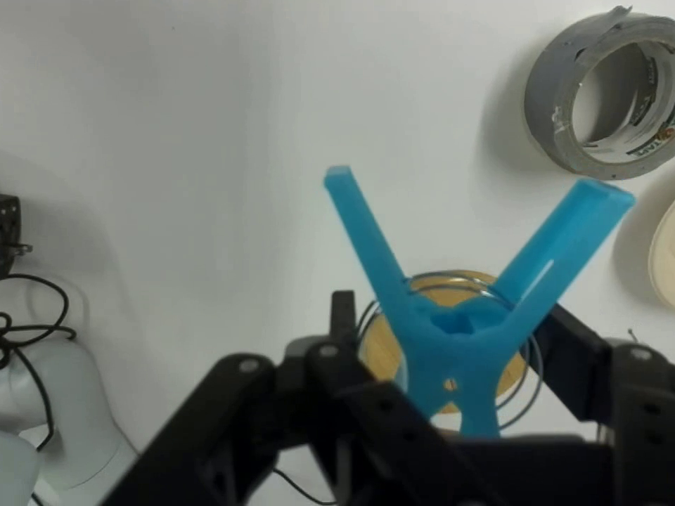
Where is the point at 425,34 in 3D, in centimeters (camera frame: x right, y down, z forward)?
(6.4, -15.8, 37.2)

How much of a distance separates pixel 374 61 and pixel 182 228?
0.667 feet

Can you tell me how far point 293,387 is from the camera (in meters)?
0.117

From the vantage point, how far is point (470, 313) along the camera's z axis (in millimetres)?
147

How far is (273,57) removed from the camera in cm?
37.4

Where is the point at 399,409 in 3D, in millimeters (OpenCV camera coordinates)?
(11, 29, 94)

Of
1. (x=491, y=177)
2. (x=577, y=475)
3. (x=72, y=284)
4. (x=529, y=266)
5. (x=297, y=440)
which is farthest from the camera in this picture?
(x=72, y=284)

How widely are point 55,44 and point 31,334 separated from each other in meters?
0.250

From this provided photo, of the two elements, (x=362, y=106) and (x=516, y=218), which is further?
(x=516, y=218)

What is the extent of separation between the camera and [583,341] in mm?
129

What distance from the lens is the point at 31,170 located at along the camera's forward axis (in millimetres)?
404

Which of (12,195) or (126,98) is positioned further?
(12,195)

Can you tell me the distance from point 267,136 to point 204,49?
0.075m

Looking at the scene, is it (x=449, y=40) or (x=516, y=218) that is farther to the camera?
(x=516, y=218)

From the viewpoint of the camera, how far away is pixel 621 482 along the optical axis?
0.242 ft

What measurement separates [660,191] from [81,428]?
20.97 inches

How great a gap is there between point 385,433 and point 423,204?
355 millimetres

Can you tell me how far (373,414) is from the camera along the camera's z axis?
0.305 feet

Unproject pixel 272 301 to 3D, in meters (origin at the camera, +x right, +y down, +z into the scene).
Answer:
(-0.058, 0.043, 0.462)

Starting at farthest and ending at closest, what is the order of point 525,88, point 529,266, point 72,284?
point 72,284 → point 525,88 → point 529,266

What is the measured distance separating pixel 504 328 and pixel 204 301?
359mm

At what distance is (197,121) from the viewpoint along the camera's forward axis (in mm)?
393

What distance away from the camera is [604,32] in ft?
0.998
